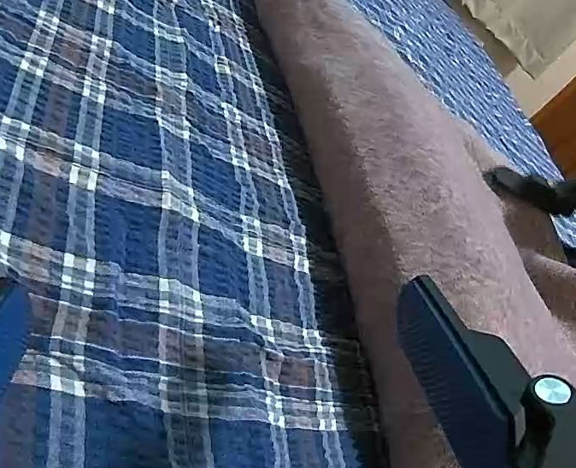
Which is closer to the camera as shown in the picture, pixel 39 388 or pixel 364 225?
pixel 39 388

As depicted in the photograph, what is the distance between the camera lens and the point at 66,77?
166 millimetres

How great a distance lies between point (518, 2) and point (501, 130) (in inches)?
38.01

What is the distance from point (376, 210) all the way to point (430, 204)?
0.02m

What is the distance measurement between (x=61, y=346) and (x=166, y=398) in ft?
0.10

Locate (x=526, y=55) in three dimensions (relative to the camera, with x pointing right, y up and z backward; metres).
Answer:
(0.809, 0.553, -1.558)

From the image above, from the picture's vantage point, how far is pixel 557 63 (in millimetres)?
1808

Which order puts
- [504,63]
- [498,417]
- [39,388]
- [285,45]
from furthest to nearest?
[504,63] > [285,45] > [39,388] > [498,417]

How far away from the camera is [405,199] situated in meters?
0.21

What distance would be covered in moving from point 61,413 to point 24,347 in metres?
0.02

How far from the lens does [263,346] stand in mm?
166

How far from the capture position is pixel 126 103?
0.591 feet

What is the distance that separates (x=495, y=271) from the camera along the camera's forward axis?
198mm

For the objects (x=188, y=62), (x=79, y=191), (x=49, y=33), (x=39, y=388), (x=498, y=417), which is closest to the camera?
(x=498, y=417)

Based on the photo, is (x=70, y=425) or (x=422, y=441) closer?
(x=70, y=425)

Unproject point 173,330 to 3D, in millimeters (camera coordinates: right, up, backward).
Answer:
(-31, -28, -144)

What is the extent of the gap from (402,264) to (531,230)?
155 millimetres

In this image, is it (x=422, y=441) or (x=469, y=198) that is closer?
(x=422, y=441)

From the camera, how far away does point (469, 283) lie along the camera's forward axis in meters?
0.19

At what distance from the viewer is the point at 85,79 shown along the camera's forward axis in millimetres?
173

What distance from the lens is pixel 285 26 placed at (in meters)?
0.28

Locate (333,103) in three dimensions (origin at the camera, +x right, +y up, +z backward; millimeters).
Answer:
(22, 60, -240)

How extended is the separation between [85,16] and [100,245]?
4.31 inches
